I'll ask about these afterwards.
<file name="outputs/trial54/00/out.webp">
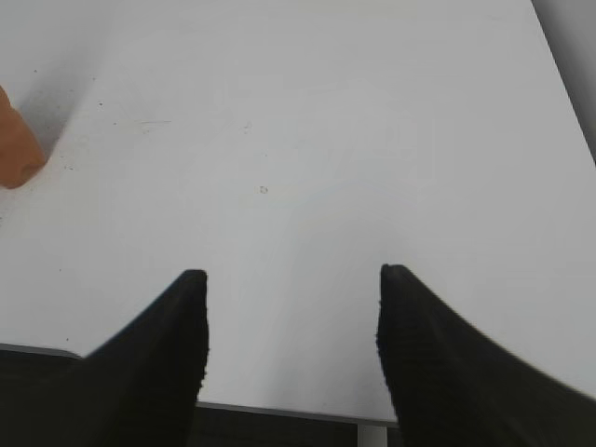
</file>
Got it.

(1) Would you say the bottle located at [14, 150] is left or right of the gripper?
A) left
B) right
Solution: A) left
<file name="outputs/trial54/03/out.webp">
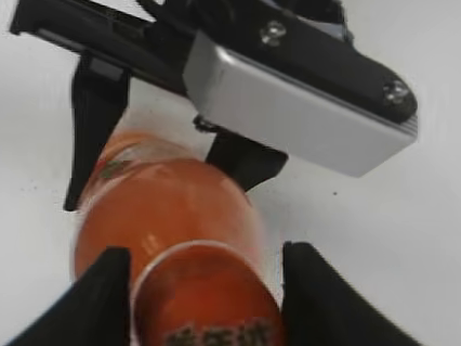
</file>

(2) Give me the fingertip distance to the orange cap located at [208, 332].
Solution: 0.018 m
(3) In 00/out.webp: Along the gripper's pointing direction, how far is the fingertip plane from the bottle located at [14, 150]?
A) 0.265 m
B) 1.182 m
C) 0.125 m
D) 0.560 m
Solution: A) 0.265 m
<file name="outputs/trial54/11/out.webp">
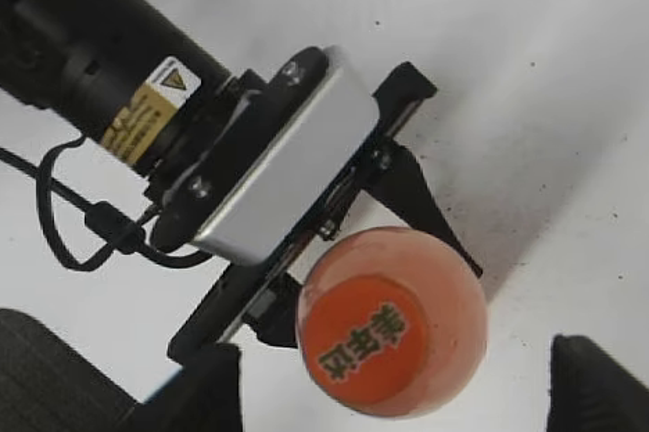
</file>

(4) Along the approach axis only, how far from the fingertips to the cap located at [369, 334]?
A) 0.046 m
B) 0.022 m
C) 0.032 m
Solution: C) 0.032 m
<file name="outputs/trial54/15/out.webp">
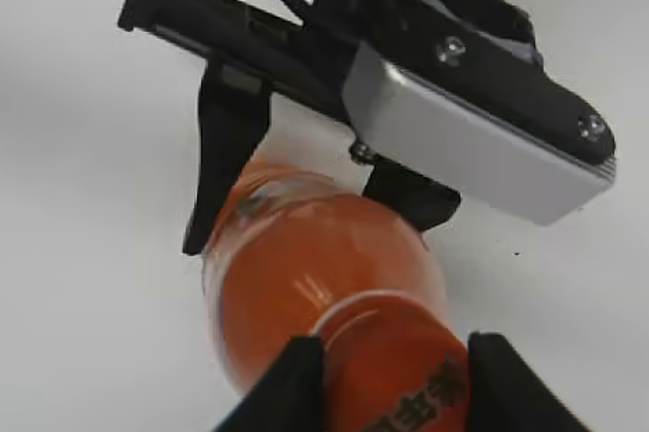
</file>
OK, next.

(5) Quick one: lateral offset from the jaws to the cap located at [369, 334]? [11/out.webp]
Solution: left by 0.006 m
